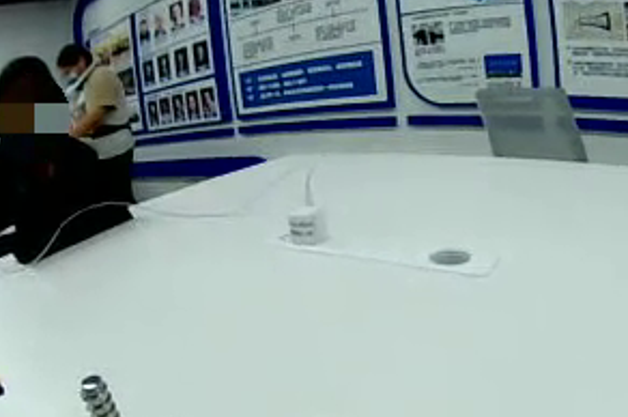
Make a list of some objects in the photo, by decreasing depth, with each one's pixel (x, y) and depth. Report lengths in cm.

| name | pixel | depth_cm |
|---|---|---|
| gray office chair | [523, 123] | 132.0 |
| white power adapter | [306, 224] | 50.8 |

